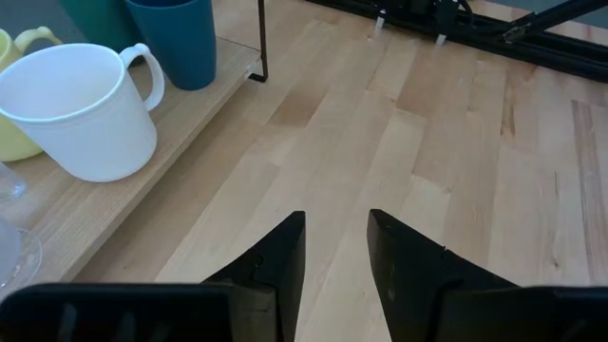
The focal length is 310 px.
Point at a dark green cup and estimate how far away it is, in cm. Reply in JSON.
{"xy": [102, 19], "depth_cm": 29.9}
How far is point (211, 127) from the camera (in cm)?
39.0
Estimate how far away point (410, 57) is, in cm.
50.9
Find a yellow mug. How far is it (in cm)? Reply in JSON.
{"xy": [17, 146], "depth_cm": 27.0}
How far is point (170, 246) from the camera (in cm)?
29.7
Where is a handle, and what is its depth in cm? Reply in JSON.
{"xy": [131, 52], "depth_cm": 25.9}
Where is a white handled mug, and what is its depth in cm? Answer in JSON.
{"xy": [70, 100], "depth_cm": 25.7}
